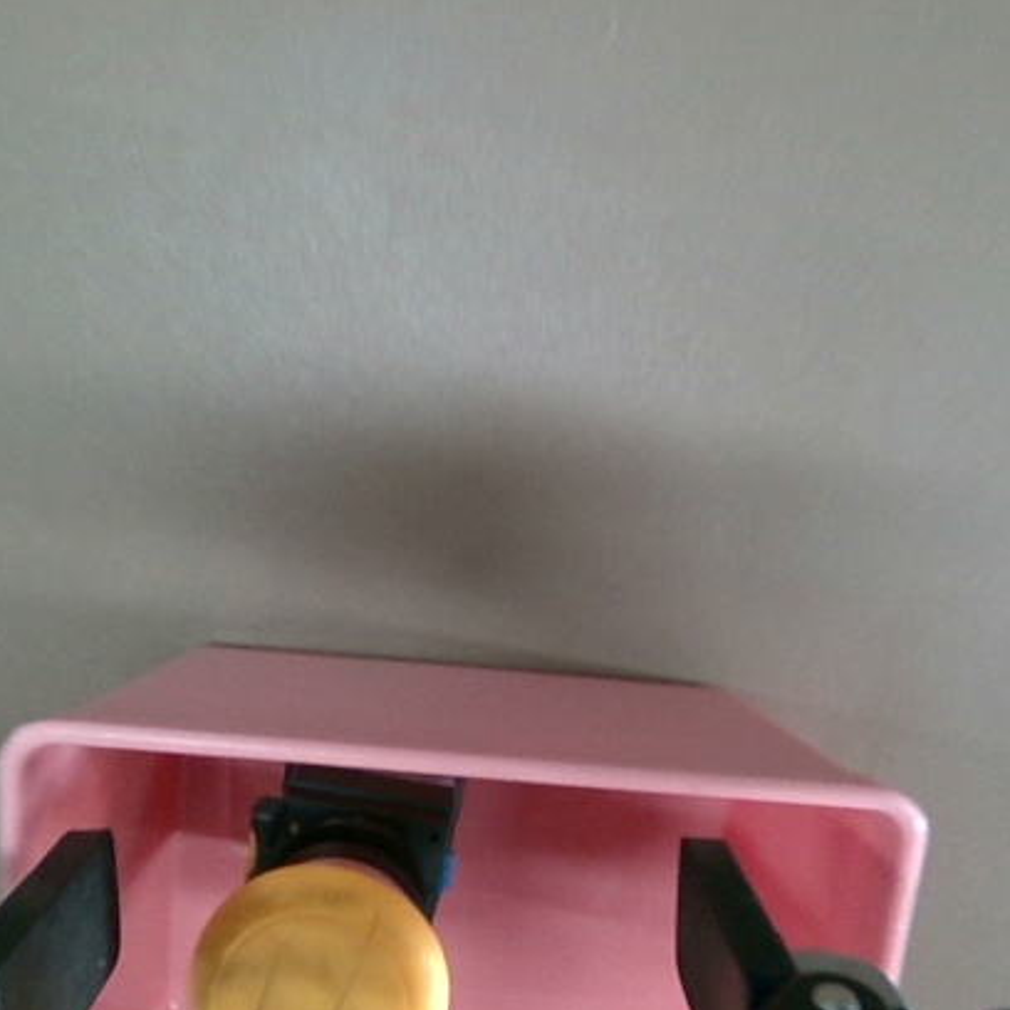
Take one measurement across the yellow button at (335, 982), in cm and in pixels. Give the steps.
Real size: about 3.8 cm
Edge pixels: (191, 982), (449, 982)
Size in the image = 449 - 191 = 258 px
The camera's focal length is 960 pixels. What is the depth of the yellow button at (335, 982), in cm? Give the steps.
Distance from the camera = focal length * real size / size in the image = 960 * 3.8 / 258 = 14.1 cm
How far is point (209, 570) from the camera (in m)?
0.214
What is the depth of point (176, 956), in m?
0.219
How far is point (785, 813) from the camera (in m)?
0.197
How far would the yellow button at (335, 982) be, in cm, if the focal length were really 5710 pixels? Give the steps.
Distance from the camera = focal length * real size / size in the image = 5710 * 3.8 / 258 = 84.1 cm
